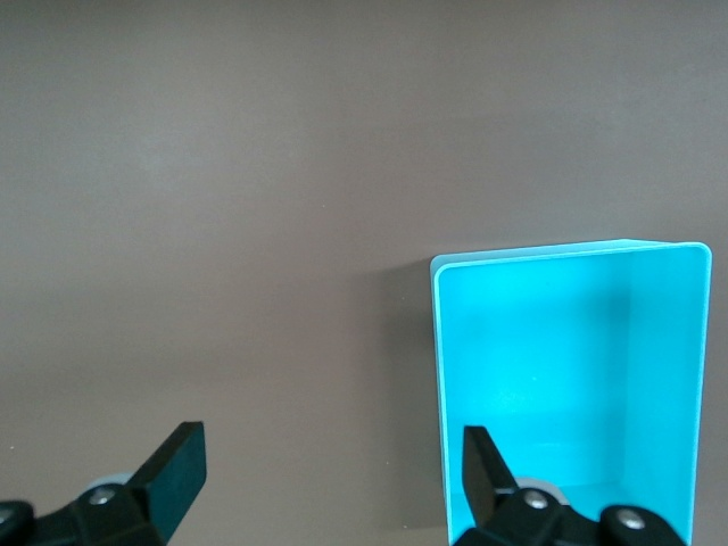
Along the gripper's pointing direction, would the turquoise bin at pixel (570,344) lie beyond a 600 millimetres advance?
No
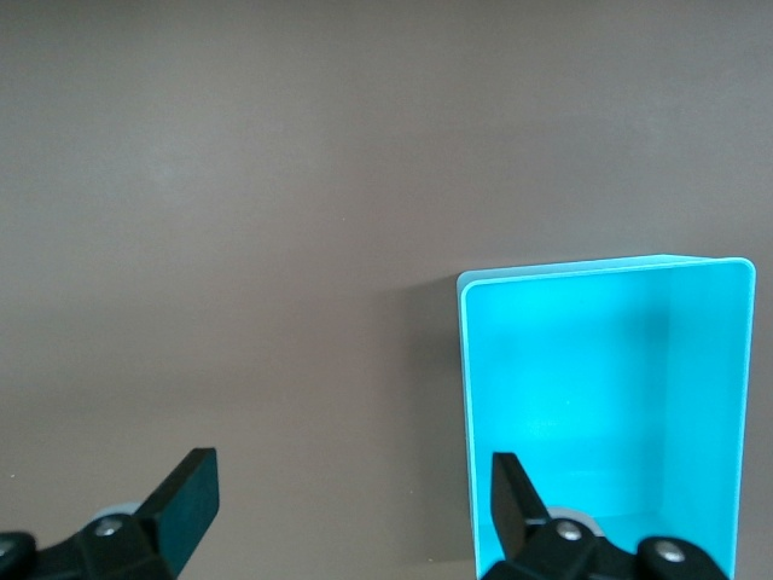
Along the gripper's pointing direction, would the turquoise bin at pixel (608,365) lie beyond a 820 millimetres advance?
No
